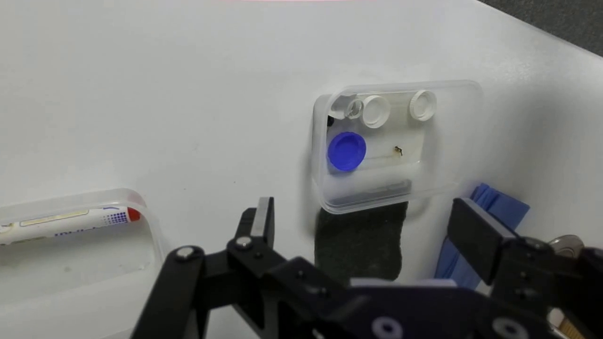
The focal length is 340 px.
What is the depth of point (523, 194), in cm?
50.0
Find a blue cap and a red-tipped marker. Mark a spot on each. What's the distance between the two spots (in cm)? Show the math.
Blue cap: at (346, 150), depth ≈ 34.0 cm
Red-tipped marker: at (71, 225), depth ≈ 25.4 cm
Offset in the image plane ≈ 22.2 cm
Depth offset = 34.0 - 25.4 = 8.6 cm
Straight-line distance = sqrt(offset in the image plane^2 + depth offset^2) = sqrt(22.2^2 + 8.6^2) = 23.8 cm
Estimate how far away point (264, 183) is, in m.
0.325
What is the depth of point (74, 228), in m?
0.256
